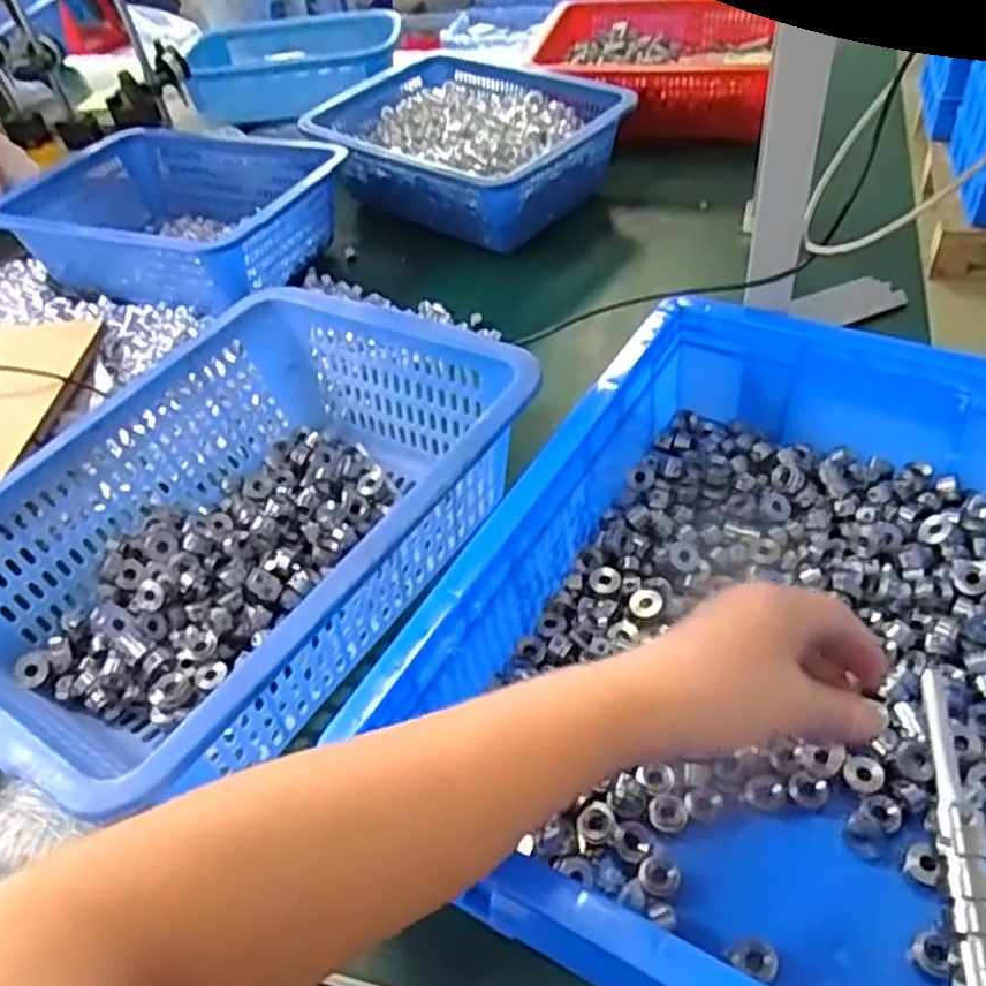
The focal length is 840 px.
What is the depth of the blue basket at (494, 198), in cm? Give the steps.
Endpoints: (302, 115), (602, 179)
Real size ≈ 33.6 cm
Apparent size = √((602 - 302)² + (179 - 115)²) = 307 px
Distance from the camera = focal length · real size / apparent size = 840 · 33.6 / 307 = 91.9 cm
